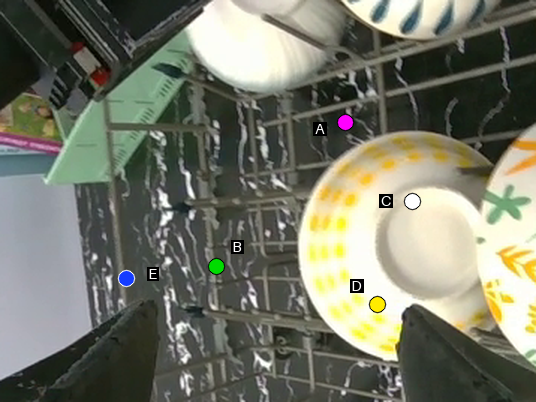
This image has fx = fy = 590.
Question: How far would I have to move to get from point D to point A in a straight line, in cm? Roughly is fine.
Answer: ~23 centimetres.

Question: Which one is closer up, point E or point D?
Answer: Point D.

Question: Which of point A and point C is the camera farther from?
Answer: Point A.

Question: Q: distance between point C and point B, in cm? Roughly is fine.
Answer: ~37 centimetres.

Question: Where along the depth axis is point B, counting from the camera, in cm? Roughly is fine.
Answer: ~61 centimetres.

